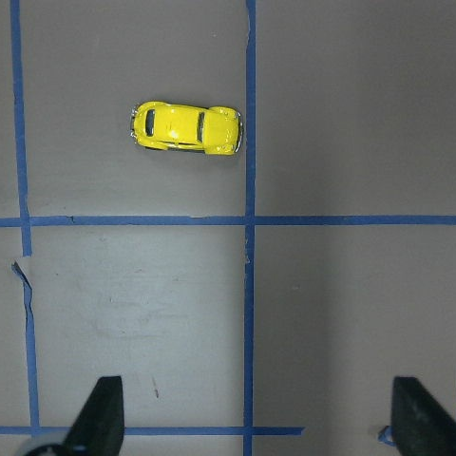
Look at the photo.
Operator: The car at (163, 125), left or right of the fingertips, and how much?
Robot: The off-center distance of the car at (163, 125) from the gripper centerline is 7 centimetres to the left.
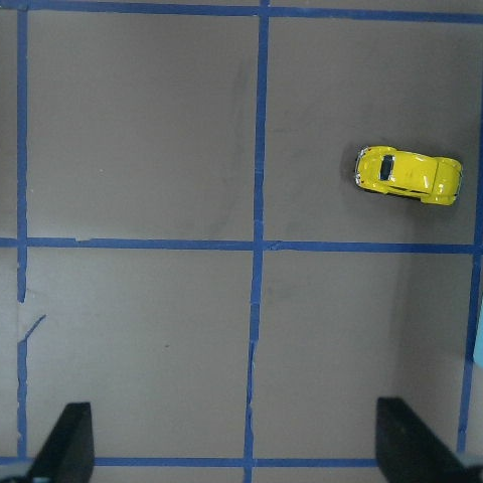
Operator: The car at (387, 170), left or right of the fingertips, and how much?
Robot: The off-center distance of the car at (387, 170) from the gripper centerline is 18 centimetres to the right.
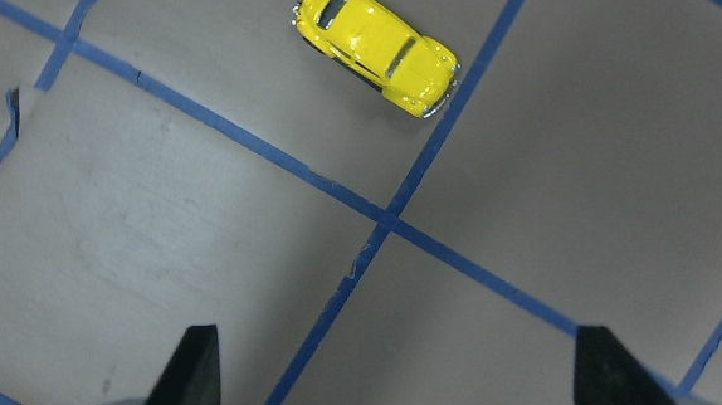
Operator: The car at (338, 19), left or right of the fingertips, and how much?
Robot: The off-center distance of the car at (338, 19) from the gripper centerline is 2 centimetres to the left.
